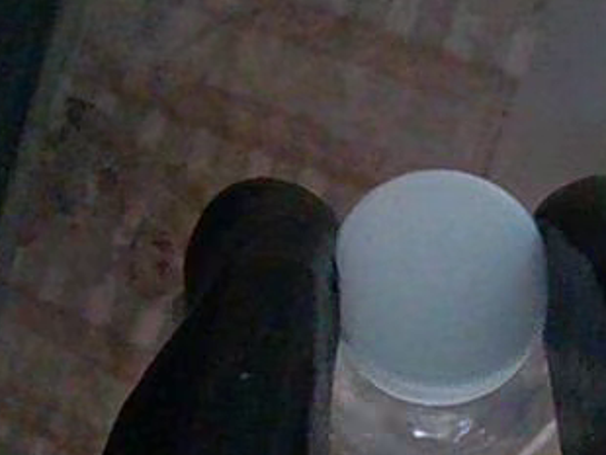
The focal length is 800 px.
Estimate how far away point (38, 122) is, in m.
0.77
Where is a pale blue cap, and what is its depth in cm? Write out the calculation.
Location: (444, 282)
Opposite edges: (435, 169), (450, 403)
Span in pixels = √((450 − 435)² + (403 − 169)²) = 234 px
Actual span ≈ 2.8 cm
Depth = focal length × actual span ÷ span in pixels = 800 × 2.8 ÷ 234 = 9.6 cm
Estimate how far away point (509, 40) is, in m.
0.66
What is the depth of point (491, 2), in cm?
65.8
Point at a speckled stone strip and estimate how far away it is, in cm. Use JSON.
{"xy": [280, 125], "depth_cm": 71.0}
